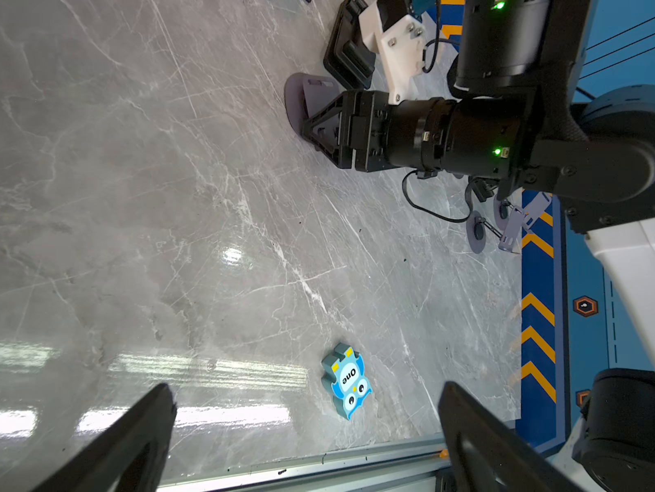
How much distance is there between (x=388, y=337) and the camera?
407 millimetres

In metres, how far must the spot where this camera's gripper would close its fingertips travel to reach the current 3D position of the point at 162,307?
0.188

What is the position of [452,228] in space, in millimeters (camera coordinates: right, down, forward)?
(234, -31, 540)

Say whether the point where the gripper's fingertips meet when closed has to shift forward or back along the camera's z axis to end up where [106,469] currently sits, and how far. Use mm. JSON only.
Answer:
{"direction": "back", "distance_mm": 36}

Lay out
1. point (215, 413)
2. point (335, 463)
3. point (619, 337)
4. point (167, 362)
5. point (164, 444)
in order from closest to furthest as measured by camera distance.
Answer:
point (164, 444) → point (167, 362) → point (215, 413) → point (335, 463) → point (619, 337)

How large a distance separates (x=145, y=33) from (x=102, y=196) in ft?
0.461

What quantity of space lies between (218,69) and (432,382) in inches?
20.12

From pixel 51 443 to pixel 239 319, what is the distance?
0.150 m

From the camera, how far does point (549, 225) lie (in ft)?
2.607

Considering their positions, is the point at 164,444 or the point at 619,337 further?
the point at 619,337

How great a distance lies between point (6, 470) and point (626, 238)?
0.421m

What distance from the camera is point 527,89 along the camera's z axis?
19.0 centimetres

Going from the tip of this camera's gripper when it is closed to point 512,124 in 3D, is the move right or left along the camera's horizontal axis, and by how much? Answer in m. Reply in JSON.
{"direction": "right", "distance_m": 0.137}

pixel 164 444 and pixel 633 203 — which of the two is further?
pixel 633 203

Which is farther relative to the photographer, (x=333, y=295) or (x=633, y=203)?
(x=333, y=295)

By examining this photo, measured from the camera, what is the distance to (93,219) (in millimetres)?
199

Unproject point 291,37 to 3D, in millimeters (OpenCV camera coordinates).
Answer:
(-45, -235, 326)

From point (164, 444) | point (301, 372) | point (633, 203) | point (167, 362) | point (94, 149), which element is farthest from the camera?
point (301, 372)

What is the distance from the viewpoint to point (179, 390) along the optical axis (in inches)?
9.13

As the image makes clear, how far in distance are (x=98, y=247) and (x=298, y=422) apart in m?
0.254

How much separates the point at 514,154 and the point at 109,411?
350 millimetres

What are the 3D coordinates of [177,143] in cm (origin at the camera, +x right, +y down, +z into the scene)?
(-13.7, -8.7, 23.9)

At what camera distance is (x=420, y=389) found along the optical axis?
0.449 meters

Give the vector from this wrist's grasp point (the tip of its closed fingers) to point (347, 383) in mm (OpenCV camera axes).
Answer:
(29, 102, 233)

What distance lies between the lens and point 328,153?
29.2 cm

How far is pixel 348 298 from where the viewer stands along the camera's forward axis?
1.188ft

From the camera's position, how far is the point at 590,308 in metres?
0.696
